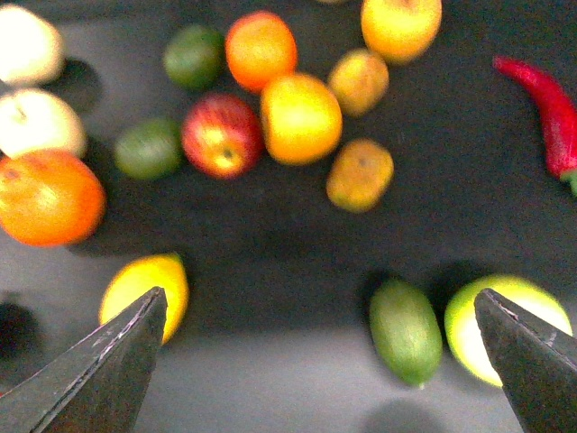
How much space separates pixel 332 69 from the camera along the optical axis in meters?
0.373

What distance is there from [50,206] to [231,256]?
0.156 meters

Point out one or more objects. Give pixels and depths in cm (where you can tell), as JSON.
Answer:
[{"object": "apple", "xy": [223, 135], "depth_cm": 30.7}, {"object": "yellow-green fruit", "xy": [464, 329]}, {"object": "green avocado", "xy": [406, 331], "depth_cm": 25.3}, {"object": "red chili", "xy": [549, 108], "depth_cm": 33.5}]

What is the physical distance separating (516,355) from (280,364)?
0.240 m

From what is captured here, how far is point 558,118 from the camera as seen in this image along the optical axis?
32.7 centimetres

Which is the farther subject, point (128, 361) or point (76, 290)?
point (76, 290)

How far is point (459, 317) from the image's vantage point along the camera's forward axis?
25.5 centimetres

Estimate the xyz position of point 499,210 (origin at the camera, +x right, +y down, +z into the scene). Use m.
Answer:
(0.191, -0.009, 0.323)

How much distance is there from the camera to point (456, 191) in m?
0.338

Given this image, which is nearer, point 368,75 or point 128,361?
point 128,361

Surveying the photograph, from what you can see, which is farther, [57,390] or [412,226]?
[412,226]

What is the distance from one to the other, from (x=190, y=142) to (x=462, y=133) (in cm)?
26.6

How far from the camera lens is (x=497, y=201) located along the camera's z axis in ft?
1.073

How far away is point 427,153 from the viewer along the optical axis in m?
0.355

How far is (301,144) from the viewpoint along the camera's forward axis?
12.00 inches

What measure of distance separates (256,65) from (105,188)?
0.200 metres

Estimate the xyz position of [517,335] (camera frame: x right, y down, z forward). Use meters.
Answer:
(0.054, 0.027, 0.084)

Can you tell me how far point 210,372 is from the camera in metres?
0.302
